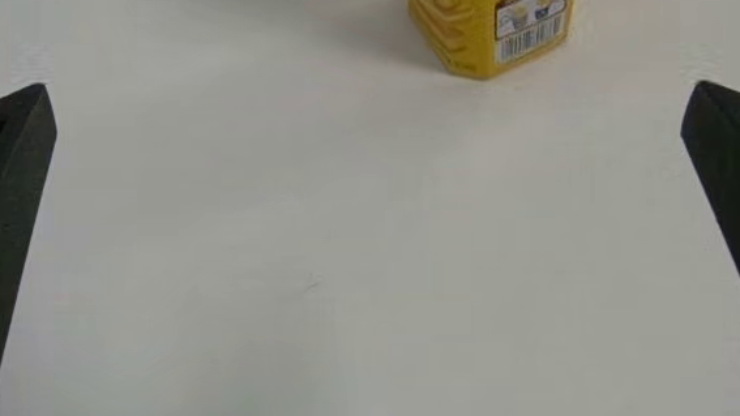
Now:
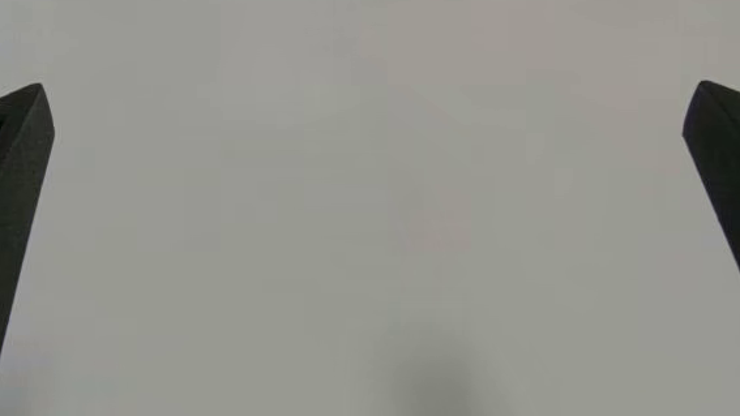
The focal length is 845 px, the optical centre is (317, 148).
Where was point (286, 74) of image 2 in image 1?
[258, 415]
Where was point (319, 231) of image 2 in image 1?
out of view
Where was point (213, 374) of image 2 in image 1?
out of view
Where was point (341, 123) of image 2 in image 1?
out of view
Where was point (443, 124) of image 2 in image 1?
out of view
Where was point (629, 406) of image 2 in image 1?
out of view
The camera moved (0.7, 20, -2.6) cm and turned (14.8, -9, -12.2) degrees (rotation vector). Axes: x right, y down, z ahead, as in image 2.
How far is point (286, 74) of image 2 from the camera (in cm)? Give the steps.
Match in image 1: (258, 415)
Lens distortion: small
Corrected for the turn = (258, 415) rotated by (-14.8, 9, 12.2) degrees = (305, 673)
Disparity in y = 673 - 74 = 599 px
Pixels from centre = 673 - 148 = 525 px
Depth = (focal length * move down - pixels from centre * move ahead) / disparity = (845 * 20 - 525 * (-2.6)) / 599 = (16900 - (-1365)) / 599 = 18265 / 599 = 30.5 cm
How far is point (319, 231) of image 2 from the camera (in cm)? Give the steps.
Match in image 1: out of view, so can't triangulate
Depth: about 24.4 cm
